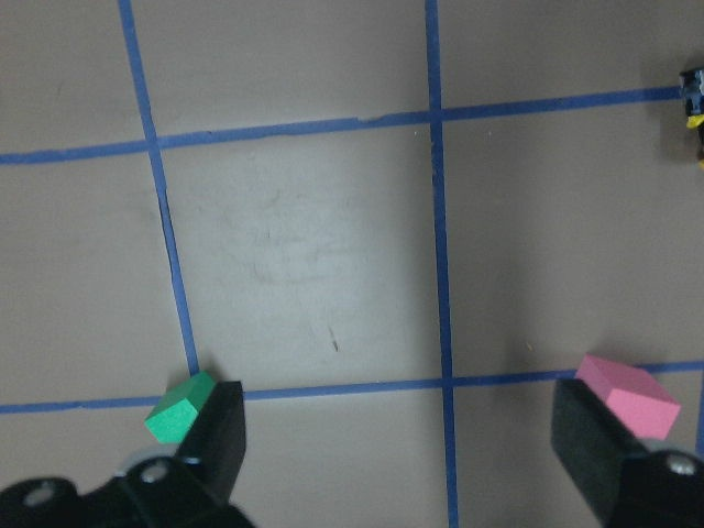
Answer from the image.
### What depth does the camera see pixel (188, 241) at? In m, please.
About 0.453 m from the camera.

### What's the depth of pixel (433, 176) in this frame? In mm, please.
Somewhere near 430 mm.

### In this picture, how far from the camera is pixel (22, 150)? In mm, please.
436 mm.

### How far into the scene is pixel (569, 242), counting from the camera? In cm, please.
The camera is 44.2 cm from pixel (569, 242).

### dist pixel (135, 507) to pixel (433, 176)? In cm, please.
It's about 37.4 cm.

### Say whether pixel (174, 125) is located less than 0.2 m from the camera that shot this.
No.

